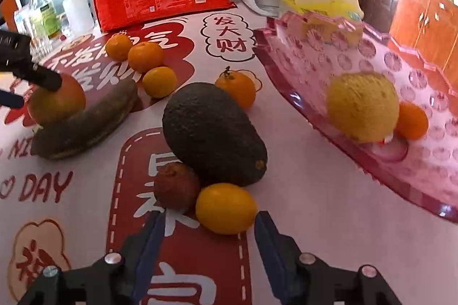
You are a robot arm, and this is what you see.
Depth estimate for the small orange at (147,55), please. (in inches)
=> 9.3 in
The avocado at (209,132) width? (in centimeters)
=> 5.0 cm
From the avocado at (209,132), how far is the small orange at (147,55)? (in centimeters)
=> 16.8 cm
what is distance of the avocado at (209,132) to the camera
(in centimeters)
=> 13.1 cm
